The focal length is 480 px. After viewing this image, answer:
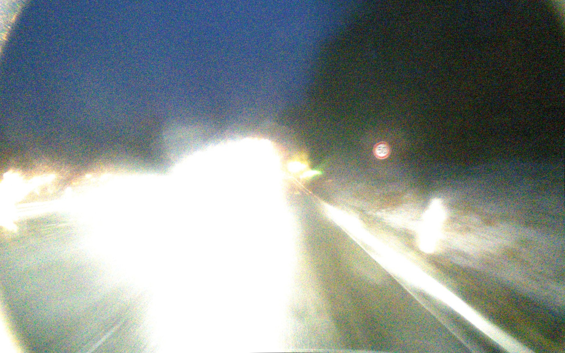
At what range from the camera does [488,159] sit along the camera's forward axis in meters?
14.7

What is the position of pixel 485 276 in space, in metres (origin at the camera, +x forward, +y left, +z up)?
(6.85, -2.86, -1.41)

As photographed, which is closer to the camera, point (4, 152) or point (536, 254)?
point (536, 254)

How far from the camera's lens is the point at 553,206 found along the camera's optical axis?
842 cm

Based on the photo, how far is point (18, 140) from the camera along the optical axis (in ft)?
37.7

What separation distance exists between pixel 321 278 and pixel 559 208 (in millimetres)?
4488

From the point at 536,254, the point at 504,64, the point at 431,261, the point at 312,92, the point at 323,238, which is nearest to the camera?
the point at 536,254

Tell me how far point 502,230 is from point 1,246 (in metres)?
9.79

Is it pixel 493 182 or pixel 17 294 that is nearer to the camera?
pixel 17 294

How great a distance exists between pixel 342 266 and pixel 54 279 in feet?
14.4

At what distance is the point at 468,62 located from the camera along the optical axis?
1713cm

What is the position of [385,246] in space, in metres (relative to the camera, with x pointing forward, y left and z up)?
(9.53, -1.97, -1.40)

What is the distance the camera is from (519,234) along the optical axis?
8.14 m

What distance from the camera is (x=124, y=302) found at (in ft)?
19.1

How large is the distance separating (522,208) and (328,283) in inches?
190

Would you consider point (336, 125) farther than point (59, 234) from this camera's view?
Yes

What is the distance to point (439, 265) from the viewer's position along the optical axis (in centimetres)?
768

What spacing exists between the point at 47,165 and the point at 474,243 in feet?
32.5

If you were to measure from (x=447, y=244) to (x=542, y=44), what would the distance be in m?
6.06

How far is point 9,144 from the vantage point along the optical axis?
11511 millimetres

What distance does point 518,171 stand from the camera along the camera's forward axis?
11.9 metres

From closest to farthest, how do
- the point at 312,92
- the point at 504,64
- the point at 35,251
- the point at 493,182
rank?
the point at 35,251 → the point at 493,182 → the point at 504,64 → the point at 312,92

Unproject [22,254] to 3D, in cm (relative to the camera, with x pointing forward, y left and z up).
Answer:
(873, 486, -141)
